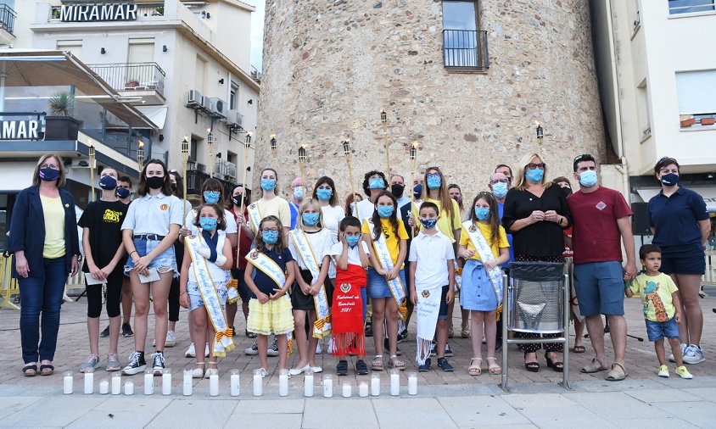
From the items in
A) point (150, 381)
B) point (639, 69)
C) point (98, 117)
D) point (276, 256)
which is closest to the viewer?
point (150, 381)

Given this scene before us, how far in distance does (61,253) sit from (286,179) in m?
9.90

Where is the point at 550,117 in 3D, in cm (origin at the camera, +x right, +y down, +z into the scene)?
(512, -258, 1458)

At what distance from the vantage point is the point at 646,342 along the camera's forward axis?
700 centimetres

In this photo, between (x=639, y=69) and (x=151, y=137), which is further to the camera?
(x=151, y=137)

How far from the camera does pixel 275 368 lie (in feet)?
18.2

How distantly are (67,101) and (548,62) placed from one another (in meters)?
14.2

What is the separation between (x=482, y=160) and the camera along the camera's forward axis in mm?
13859

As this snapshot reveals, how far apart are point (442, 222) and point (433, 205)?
59 cm

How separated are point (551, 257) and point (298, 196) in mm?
3282

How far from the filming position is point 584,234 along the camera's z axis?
5.27 metres

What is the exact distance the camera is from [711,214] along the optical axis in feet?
51.0

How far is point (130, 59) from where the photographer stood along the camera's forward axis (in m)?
23.9

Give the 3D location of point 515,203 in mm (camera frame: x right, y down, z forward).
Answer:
(1563, -105, 5457)

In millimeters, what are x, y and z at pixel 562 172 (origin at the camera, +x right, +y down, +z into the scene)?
(5461, -1124, 14703)

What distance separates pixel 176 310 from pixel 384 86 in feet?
29.2

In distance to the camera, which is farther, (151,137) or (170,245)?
(151,137)

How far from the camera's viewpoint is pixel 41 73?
1695cm

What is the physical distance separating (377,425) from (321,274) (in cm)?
195

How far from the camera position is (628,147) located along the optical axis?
1594cm

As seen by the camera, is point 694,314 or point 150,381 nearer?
point 150,381

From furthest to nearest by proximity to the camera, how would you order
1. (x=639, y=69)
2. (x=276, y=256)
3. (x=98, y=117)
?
(x=98, y=117) > (x=639, y=69) > (x=276, y=256)

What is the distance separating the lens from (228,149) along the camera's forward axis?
89.8ft
